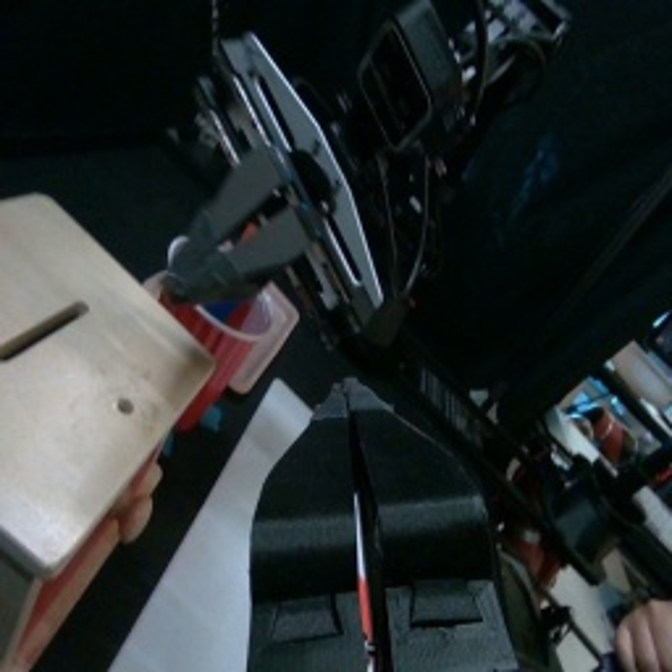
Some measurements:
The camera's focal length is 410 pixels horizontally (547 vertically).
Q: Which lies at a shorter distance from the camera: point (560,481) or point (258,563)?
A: point (258,563)
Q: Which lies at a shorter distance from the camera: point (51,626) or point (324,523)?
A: point (324,523)
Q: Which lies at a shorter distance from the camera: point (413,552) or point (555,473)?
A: point (413,552)
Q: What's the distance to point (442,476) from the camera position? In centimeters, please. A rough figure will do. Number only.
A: 8
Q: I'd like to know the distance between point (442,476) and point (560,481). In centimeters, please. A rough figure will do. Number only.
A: 62
